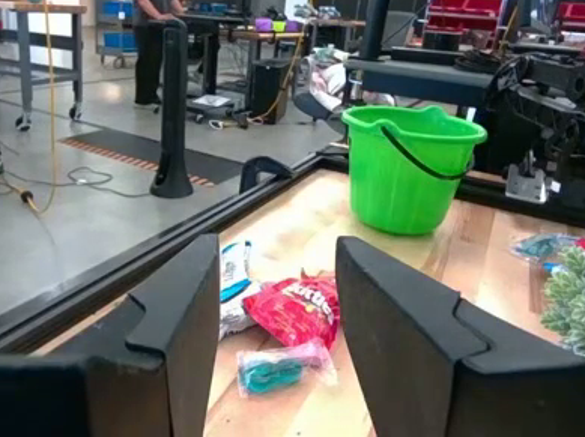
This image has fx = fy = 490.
One statement says the bucket at (409, 143) is right of the image centre; another says it is left. Which should be accepted, the second or the first? the first
If the camera were level and pointing due north, would the bucket at (409, 143) be toward the east or west? east
